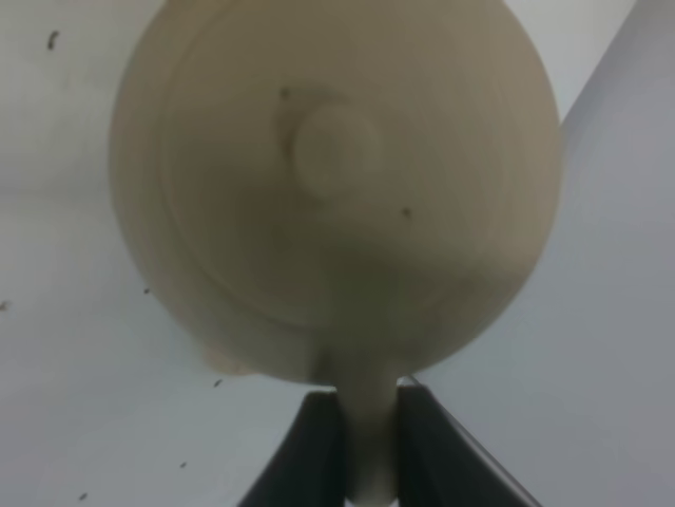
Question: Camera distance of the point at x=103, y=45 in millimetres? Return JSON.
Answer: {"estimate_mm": 195}

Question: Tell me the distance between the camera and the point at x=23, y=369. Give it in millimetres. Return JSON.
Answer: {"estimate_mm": 254}

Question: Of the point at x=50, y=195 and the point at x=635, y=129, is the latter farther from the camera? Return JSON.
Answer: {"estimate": true}

